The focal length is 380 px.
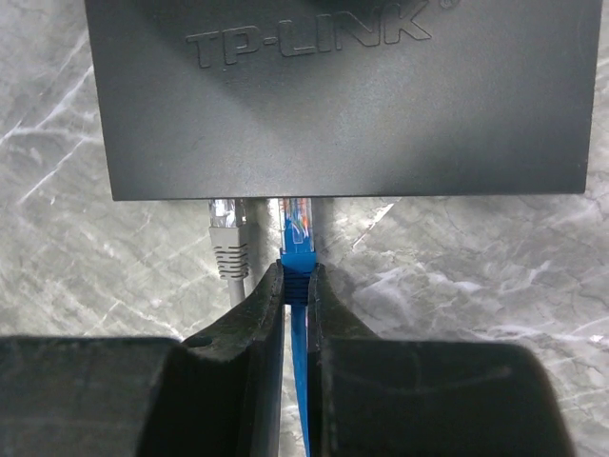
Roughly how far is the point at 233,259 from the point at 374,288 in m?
0.056

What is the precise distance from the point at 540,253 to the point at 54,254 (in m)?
0.223

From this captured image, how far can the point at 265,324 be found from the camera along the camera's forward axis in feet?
0.280

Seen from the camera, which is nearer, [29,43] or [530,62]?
[530,62]

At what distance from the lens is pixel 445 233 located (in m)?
0.136

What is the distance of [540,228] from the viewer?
12.7cm

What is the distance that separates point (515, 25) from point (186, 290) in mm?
159

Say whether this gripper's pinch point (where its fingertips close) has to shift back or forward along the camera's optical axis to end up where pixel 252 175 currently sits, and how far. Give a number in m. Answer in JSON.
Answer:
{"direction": "back", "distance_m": 0.027}

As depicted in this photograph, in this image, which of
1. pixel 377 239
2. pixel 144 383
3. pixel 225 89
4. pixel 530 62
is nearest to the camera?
pixel 144 383

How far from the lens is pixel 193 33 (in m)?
0.117

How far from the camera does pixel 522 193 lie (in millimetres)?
104

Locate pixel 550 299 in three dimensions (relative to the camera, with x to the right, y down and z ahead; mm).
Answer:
(84, 26, 130)

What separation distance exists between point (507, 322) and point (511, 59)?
0.090m

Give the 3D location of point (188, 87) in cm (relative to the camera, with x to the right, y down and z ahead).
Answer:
(-4.0, -4.5, 12.1)

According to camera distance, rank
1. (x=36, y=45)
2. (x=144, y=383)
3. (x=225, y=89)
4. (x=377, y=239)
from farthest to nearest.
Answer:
(x=36, y=45) > (x=377, y=239) > (x=225, y=89) > (x=144, y=383)

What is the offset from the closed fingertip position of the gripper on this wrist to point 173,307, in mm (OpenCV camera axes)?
(-61, 20, 29)

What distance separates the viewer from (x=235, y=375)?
4.6 centimetres

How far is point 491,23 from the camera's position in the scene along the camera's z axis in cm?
9.8

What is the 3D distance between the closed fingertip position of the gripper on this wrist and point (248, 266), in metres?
0.025

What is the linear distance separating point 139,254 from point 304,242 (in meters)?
0.091

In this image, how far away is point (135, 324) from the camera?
187 mm

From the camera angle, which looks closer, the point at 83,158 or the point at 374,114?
the point at 374,114

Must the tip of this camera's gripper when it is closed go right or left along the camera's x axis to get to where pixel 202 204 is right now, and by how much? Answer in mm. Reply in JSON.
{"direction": "left", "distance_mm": 42}

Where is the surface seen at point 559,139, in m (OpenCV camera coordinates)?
(0.066, -0.023, 0.099)

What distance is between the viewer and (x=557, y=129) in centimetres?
9.9

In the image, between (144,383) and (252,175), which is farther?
(252,175)

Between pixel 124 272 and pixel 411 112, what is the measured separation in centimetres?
15.3
